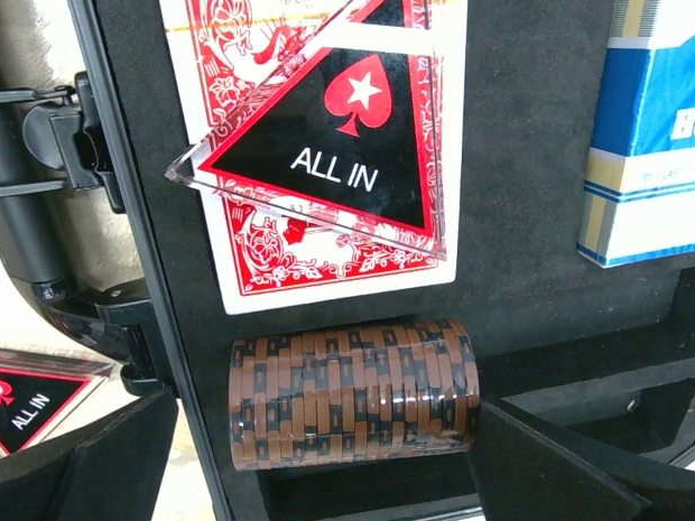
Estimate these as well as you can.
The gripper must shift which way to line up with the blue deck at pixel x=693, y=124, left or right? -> right
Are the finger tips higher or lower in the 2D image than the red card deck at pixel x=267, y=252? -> lower
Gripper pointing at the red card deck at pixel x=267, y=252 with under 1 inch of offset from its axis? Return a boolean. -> false
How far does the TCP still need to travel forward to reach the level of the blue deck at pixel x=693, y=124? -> 32 millimeters
